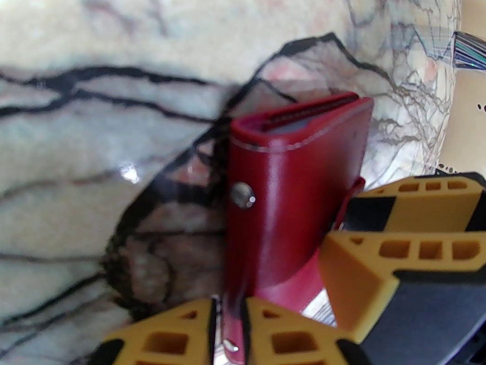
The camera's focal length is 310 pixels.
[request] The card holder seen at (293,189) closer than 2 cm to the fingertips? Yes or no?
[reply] no
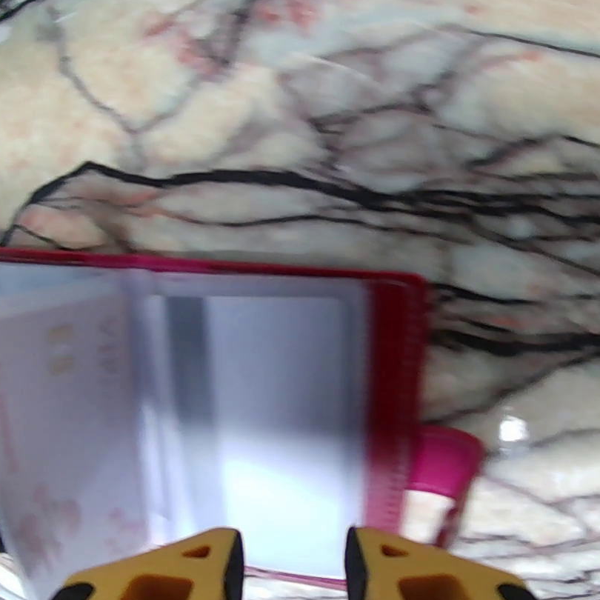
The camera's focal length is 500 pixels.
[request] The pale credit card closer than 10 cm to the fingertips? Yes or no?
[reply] yes
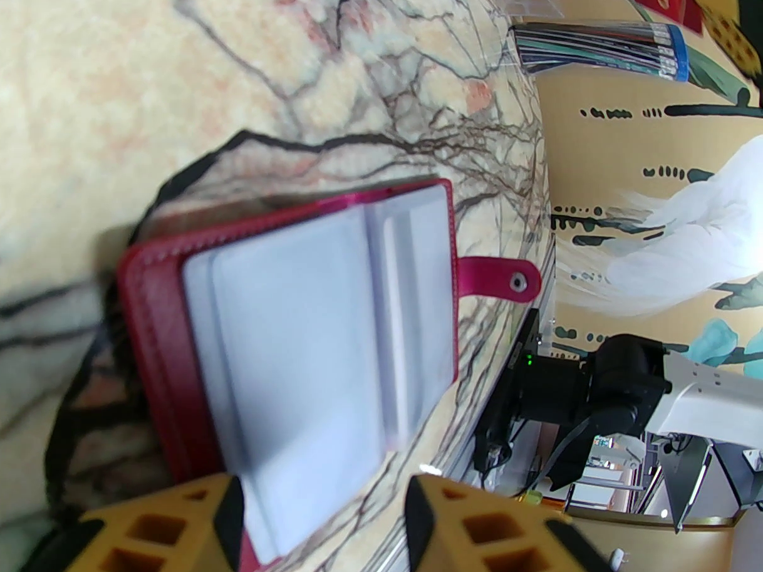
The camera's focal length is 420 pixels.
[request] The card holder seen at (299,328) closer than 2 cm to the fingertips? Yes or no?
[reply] no
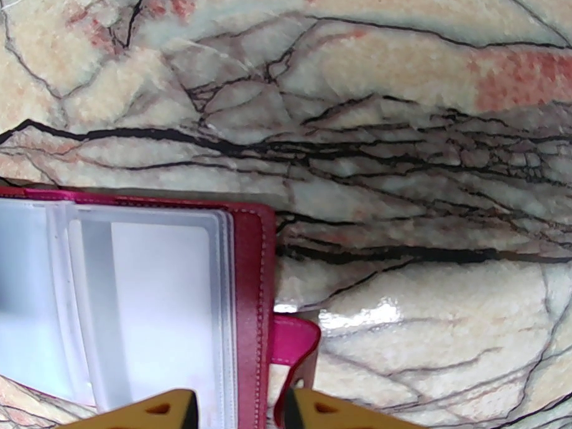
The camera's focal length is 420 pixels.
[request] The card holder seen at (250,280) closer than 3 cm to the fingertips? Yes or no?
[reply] no
